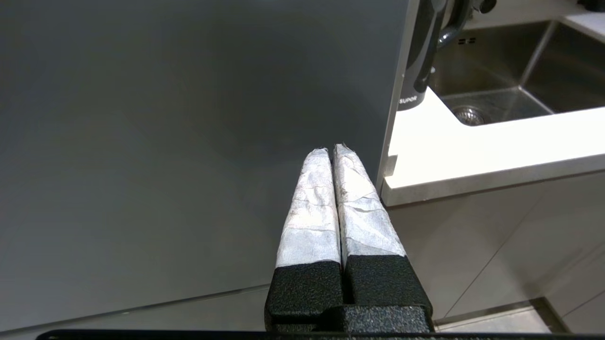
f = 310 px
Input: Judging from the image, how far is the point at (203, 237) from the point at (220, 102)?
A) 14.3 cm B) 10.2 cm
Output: A)
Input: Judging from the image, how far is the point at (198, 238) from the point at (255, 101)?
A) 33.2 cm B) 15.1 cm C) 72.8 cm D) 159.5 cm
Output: B)
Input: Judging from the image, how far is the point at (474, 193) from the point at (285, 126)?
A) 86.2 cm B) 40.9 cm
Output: B)
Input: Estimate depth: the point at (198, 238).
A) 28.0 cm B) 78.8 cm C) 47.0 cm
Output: A)
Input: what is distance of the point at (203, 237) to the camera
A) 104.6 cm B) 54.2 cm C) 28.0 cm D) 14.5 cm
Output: C)
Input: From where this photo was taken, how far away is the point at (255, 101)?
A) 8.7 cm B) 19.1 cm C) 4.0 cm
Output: B)
